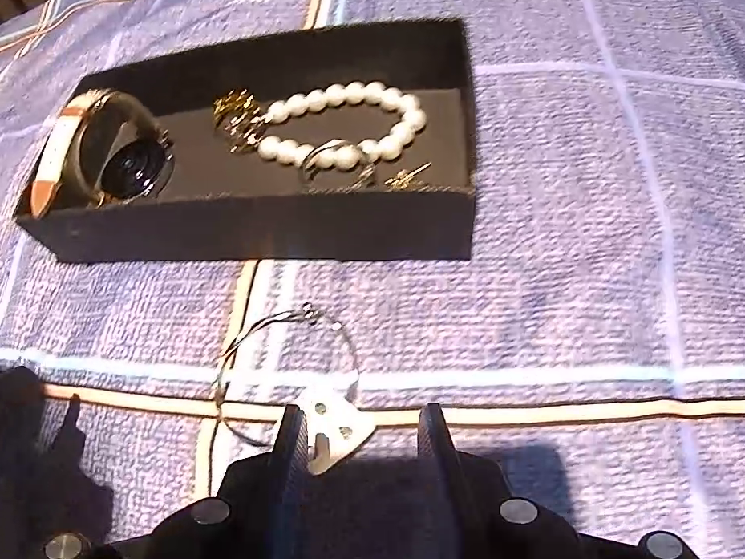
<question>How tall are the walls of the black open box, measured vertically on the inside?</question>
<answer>4.1 centimetres</answer>
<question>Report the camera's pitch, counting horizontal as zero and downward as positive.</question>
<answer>58 degrees</answer>
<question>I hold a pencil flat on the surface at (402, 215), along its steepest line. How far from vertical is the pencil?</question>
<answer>1 degree</answer>
